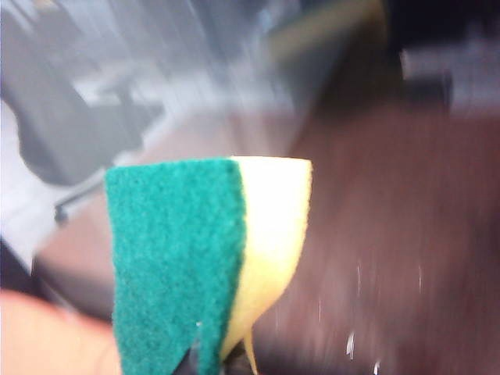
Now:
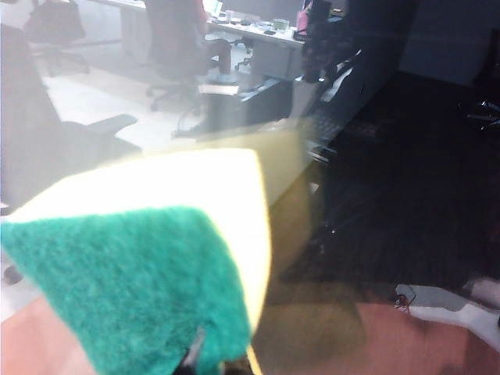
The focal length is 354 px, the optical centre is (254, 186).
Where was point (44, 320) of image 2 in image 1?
[100, 213]
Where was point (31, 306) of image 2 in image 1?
[87, 207]
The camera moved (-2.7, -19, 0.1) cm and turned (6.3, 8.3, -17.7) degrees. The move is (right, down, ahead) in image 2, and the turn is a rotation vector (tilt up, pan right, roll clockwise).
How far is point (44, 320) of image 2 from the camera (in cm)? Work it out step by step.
Same point in image 1: (100, 213)
Lens distortion: small
Corrected for the turn = (100, 213) rotated by (-6.3, -8.3, 17.7) degrees = (26, 195)
Shift in y = 195 − 320 = -125 px
Pixels from centre = 195 − 186 = 9 px
Depth = (focal length × move down − pixels from centre × move ahead) / shift = (354 × (-19) − 9 × 0.1) / (-125) = (-6726 − 0.9) / (-125) = -6726.9 / (-125) = 53.8 cm
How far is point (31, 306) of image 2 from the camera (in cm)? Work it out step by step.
Same point in image 1: (87, 207)
Lens distortion: small
Corrected for the turn = (87, 207) rotated by (-6.3, -8.3, 17.7) degrees = (14, 184)
Shift in y = 184 − 306 = -122 px
Pixels from centre = 184 − 186 = -2 px
Depth = (focal length × move down − pixels from centre × move ahead) / shift = (354 × (-19) − (-2) × 0.1) / (-122) = (-6726 − (-0.2)) / (-122) = -6725.8 / (-122) = 55.1 cm
